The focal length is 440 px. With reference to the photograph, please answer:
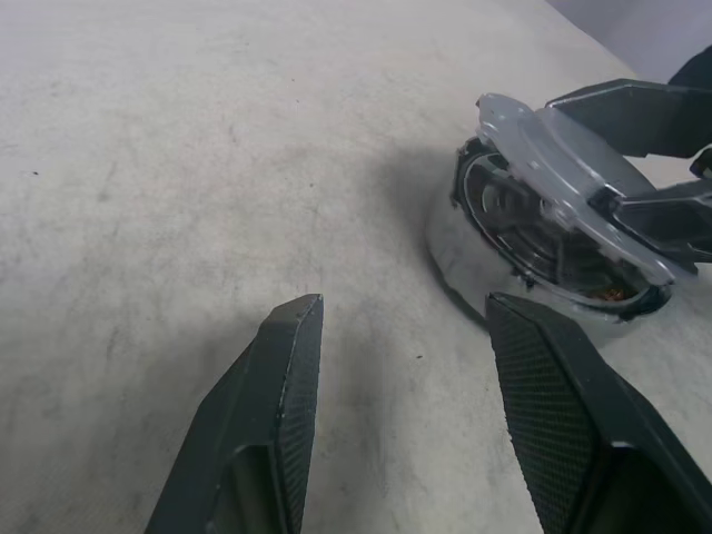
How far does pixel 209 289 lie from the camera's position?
0.381 feet

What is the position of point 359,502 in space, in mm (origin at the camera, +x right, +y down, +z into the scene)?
(1, 52, 98)

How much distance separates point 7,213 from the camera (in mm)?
108

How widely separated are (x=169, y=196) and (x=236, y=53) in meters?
0.099

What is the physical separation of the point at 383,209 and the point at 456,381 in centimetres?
6.9

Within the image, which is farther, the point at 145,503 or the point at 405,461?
the point at 405,461

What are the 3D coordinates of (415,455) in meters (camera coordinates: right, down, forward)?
(0.015, 0.046, 0.110)

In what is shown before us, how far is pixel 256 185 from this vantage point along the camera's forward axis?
0.147m

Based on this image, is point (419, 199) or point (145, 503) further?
point (419, 199)

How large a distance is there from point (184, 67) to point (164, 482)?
15.5 centimetres

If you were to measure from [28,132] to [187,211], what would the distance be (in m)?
0.050

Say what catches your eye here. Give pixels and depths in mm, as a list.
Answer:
- motor housing (468, 250): 143 mm
- lid (555, 145): 139 mm
- spoked rotor (522, 217): 140 mm

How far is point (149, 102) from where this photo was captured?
0.502ft

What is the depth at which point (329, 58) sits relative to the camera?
0.746 feet

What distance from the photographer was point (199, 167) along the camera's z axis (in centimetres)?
14.3

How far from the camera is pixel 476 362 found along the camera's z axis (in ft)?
0.454

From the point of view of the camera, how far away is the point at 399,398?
0.119 metres

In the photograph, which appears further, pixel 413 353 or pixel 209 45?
pixel 209 45
